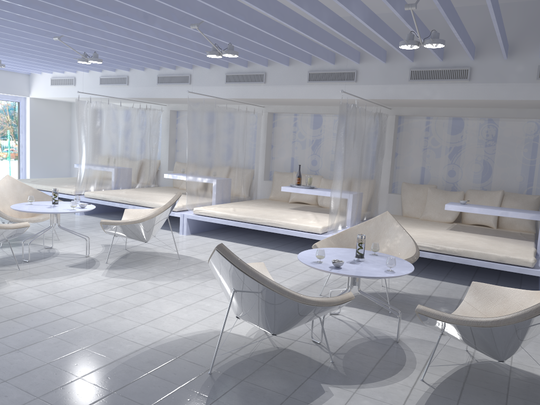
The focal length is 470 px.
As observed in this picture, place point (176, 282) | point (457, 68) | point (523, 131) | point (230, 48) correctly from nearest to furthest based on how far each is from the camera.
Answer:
point (176, 282) → point (230, 48) → point (457, 68) → point (523, 131)

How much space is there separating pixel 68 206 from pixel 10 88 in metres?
5.68

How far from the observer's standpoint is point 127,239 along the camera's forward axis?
607 centimetres

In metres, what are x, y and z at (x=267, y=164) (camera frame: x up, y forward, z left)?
(0.67, 8.22, 0.05)

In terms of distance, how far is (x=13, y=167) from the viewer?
11344 millimetres

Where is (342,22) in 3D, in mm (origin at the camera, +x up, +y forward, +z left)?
(1781, 4625, -717)

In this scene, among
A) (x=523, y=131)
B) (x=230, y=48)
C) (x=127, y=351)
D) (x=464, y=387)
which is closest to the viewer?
(x=464, y=387)

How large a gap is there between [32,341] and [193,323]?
1.04 m

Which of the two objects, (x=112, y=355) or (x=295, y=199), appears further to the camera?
(x=295, y=199)

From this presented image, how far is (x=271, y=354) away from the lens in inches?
117

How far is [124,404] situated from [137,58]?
18.8ft

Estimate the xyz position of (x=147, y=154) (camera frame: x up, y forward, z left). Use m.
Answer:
(0.90, 8.80, 2.31)

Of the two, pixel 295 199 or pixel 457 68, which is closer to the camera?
pixel 457 68

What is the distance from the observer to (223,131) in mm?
7079

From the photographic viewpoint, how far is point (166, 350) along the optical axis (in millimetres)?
2934

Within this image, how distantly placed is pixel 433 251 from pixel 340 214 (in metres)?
1.21

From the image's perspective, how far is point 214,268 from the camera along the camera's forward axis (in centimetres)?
279

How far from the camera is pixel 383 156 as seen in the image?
687 centimetres

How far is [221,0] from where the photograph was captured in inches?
159

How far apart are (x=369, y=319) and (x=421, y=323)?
0.41 metres

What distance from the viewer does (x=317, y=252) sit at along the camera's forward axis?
3.23 m

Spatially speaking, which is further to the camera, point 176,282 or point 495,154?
point 495,154

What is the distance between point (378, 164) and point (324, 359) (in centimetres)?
420
